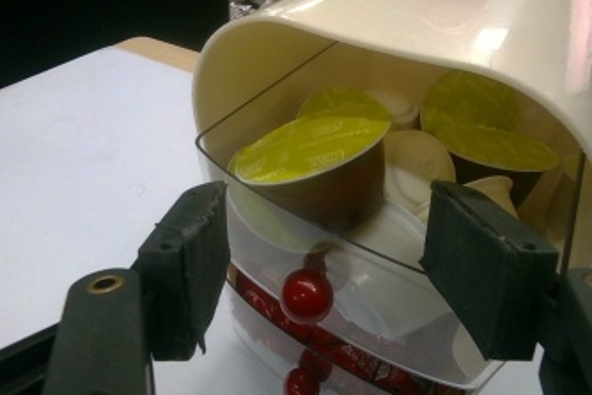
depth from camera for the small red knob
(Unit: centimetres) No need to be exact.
10
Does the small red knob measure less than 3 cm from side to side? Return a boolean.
True
